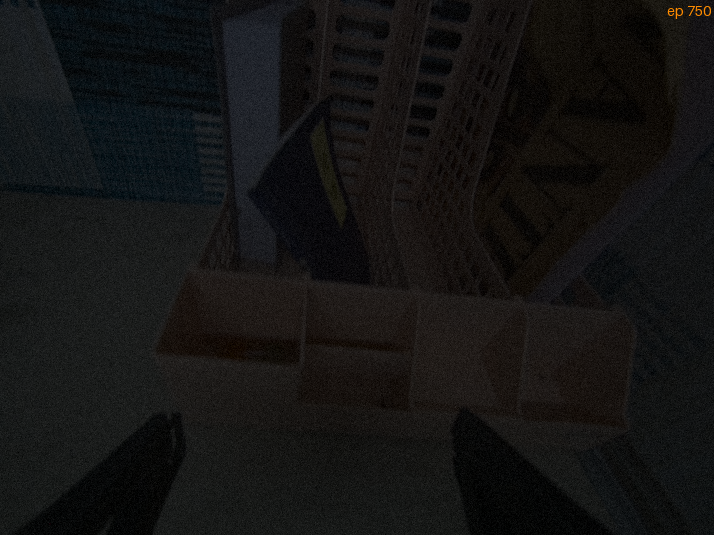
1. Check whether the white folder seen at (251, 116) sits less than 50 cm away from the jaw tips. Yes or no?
Yes
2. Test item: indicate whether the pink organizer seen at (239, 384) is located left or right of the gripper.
left
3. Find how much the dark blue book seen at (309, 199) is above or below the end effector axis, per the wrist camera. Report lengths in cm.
A correction of 2.6 cm up.
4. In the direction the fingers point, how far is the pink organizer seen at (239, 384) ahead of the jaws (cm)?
Something like 7.1 cm.
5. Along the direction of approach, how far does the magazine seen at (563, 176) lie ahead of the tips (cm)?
I'd say 15.8 cm.
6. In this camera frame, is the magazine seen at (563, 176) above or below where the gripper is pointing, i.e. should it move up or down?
That's a move up.
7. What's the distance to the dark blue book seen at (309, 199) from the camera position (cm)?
I'd estimate 23.6 cm.
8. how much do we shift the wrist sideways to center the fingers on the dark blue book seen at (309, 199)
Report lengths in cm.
Best guess: 0.7 cm to the left.
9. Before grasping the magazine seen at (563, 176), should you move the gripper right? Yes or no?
Yes
